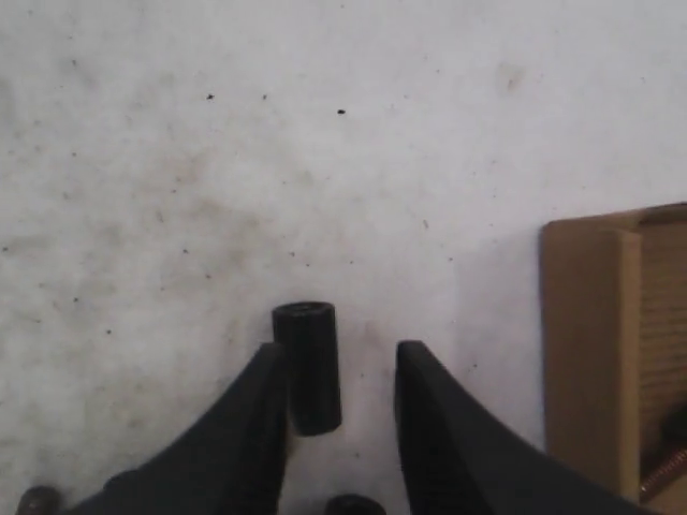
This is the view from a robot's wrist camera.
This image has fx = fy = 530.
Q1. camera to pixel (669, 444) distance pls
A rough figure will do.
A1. ~7 inches

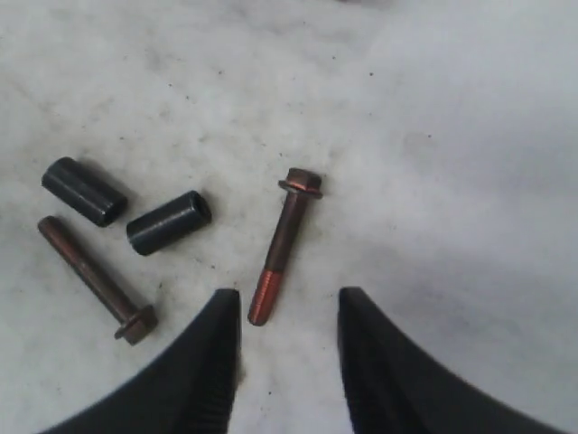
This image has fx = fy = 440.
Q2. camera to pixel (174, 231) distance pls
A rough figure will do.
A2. ~8 inches

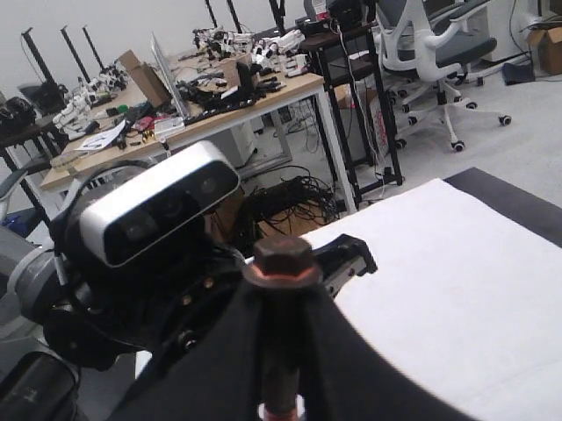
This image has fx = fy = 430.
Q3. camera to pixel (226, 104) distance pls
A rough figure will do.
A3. ~71 inches

